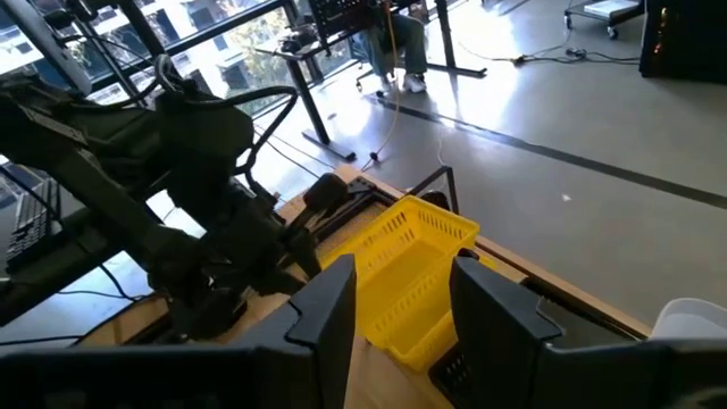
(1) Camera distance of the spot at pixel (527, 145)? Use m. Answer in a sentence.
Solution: Looking through the camera, the spot at pixel (527, 145) is about 2.18 metres away.
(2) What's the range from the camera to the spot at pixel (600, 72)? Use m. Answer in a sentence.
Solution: The spot at pixel (600, 72) is at a depth of 2.60 metres.
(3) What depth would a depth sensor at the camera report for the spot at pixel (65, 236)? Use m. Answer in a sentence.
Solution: From the viewpoint of this photo, the spot at pixel (65, 236) is 0.85 metres away.
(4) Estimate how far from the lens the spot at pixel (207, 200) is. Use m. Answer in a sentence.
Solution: The camera sees the spot at pixel (207, 200) at a depth of 0.34 metres.
